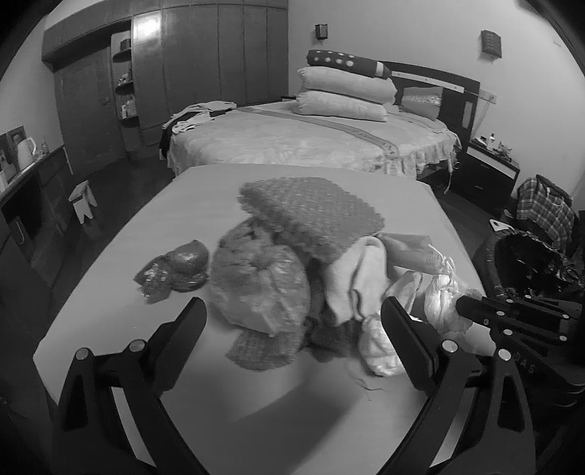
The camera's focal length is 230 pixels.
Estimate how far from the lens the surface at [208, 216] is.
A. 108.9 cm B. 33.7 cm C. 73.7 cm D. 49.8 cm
B
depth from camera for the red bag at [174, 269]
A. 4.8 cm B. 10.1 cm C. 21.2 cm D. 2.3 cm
C
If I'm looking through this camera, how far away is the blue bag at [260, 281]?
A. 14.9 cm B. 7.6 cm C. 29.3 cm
A
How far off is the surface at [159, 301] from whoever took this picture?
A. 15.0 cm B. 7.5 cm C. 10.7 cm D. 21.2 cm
D
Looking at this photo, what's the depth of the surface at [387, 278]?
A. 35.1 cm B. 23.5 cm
B
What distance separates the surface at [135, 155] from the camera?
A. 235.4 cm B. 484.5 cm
A
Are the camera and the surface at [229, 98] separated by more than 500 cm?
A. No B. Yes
A
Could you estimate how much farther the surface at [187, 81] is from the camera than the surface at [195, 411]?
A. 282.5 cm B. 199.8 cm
B
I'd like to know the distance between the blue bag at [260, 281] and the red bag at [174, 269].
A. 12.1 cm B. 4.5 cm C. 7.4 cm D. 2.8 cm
A
